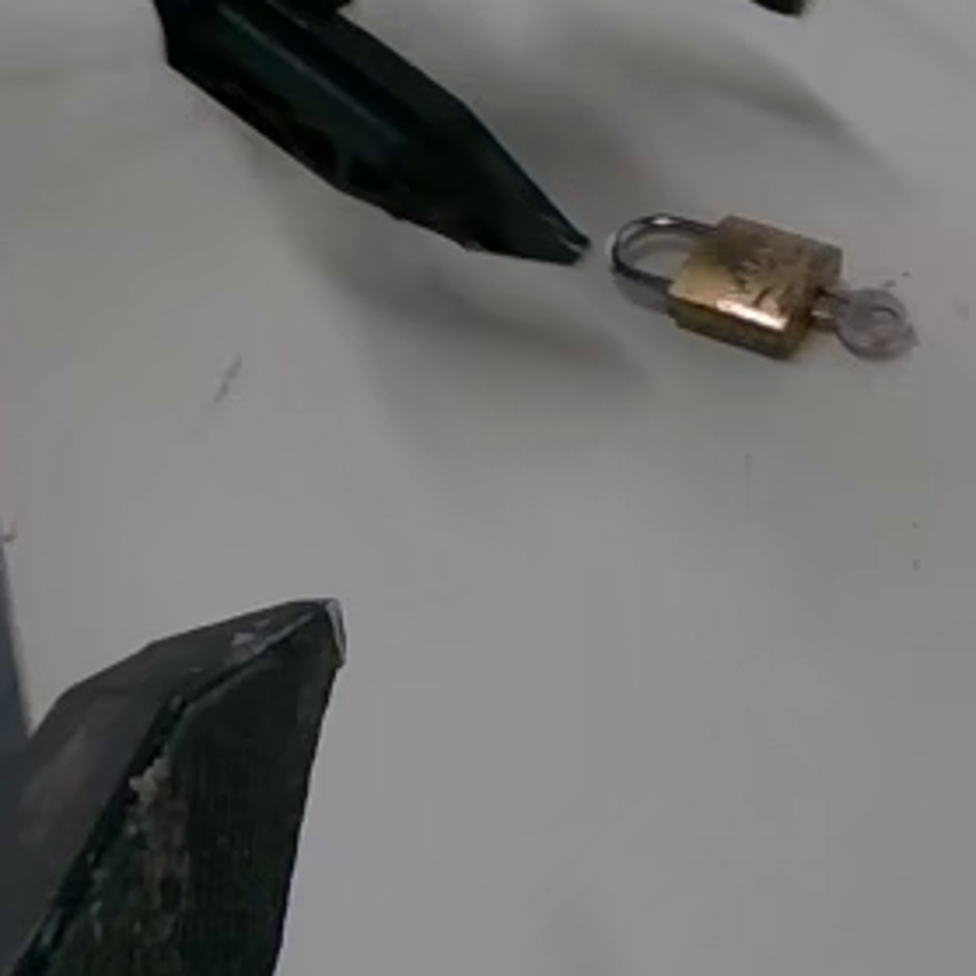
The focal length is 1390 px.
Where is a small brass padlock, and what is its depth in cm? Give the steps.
Location: (753, 285)
Edge pixels: (612, 243), (910, 332)
Size in pixels = sqrt((910 - 612)^2 + (332 - 243)^2) = 311 px
Physical size ≈ 5.8 cm
Depth = focal length * physical size / size in pixels = 1390 * 5.8 / 311 = 25.9 cm
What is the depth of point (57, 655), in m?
0.213
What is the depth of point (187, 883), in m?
0.073
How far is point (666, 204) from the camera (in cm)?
26.4
